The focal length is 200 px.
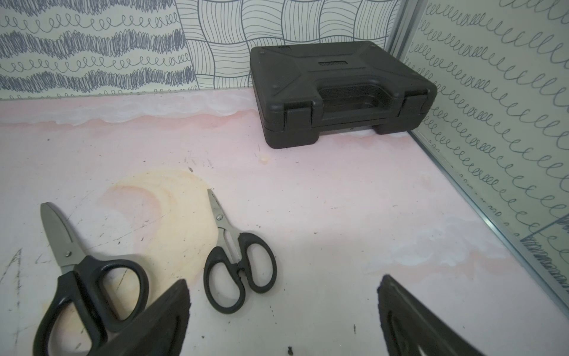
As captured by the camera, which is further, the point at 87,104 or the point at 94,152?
the point at 87,104

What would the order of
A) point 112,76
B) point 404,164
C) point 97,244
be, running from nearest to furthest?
1. point 97,244
2. point 404,164
3. point 112,76

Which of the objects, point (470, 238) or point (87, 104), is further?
point (87, 104)

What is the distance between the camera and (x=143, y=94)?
1.162ft

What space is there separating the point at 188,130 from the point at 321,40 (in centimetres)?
29.0

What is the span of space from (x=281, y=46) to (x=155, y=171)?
0.265 m

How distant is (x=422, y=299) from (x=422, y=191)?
113mm

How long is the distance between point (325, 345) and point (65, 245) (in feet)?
0.762

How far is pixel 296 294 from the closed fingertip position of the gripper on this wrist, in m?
0.075

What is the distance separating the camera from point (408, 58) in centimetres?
38.7

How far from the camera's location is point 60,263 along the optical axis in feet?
0.551

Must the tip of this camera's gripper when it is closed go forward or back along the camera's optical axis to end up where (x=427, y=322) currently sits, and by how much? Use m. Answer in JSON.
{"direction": "back", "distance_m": 0.029}

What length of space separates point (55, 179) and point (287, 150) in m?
0.273

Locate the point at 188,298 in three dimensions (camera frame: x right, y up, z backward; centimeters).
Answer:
(-4.4, -5.5, -9.5)

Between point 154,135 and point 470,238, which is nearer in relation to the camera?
point 470,238

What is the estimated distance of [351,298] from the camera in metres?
0.157

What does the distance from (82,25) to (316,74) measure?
0.371 metres

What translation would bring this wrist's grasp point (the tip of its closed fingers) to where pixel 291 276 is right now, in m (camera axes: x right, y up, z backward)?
(0.007, -0.029, -0.071)

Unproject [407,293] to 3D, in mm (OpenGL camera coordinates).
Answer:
(50, -44, -80)

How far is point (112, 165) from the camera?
245mm

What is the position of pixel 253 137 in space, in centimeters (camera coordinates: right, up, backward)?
(-4.0, 4.9, -28.4)

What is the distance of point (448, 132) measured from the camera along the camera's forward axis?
0.321 meters

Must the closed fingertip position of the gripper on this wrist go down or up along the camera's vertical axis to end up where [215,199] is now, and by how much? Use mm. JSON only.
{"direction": "up", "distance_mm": 26}

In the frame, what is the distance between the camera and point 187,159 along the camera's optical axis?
0.830ft

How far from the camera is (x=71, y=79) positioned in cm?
35.8

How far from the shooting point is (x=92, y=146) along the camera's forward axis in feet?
0.874

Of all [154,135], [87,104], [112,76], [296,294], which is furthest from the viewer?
[112,76]
